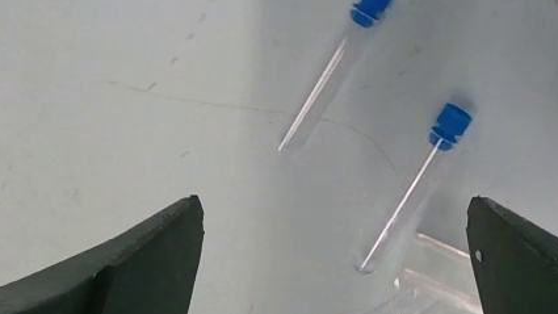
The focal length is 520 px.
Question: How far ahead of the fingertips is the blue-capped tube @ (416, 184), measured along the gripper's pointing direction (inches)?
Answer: 1.9 in

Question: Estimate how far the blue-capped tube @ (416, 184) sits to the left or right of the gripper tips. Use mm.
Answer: 35 mm to the right

